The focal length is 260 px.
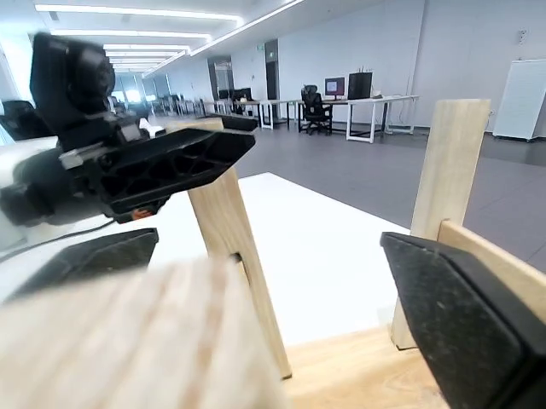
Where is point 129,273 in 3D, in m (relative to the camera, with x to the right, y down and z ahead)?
(-0.041, 0.016, 0.075)

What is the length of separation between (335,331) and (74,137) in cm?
28.8

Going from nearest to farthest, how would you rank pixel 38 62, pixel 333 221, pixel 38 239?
pixel 38 62, pixel 38 239, pixel 333 221

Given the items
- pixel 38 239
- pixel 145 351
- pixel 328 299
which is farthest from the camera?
pixel 328 299

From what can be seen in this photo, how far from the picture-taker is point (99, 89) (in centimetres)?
14.5

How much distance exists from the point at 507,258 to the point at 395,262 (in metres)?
0.112

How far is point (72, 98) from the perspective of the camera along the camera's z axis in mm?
140

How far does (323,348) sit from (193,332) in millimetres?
247

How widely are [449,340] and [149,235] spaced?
0.289 ft

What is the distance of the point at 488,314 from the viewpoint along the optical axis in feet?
0.167

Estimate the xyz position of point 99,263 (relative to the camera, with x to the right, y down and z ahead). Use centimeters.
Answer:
(-4.5, 1.2, 6.7)

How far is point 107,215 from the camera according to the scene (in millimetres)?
162

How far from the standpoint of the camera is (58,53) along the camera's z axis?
129 millimetres

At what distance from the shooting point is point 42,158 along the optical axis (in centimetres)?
15.5

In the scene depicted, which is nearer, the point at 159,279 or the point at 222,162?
the point at 159,279

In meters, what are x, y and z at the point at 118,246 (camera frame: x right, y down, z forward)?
(-0.043, 0.008, 0.073)

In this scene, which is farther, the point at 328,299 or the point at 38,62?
the point at 328,299

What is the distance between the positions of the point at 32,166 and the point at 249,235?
5.36 inches

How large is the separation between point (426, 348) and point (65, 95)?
194mm

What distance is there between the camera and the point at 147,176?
0.437ft

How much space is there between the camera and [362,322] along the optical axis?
0.985ft

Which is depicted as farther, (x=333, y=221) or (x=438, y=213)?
(x=333, y=221)

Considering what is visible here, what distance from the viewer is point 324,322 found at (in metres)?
0.302
